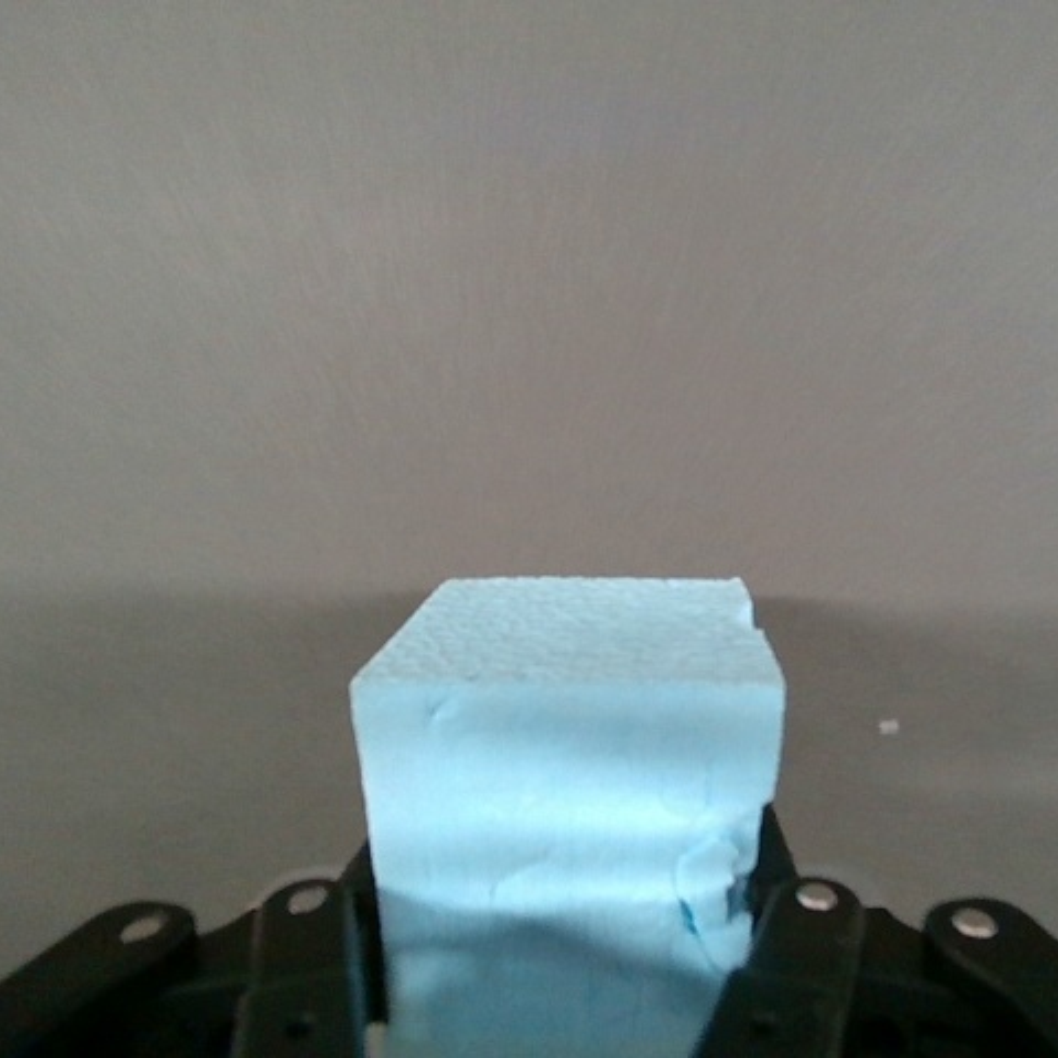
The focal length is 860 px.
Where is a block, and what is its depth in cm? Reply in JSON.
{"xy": [569, 737], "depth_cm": 11.0}
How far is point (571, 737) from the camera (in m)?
0.11
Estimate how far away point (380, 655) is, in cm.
11.9
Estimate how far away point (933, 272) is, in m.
0.20
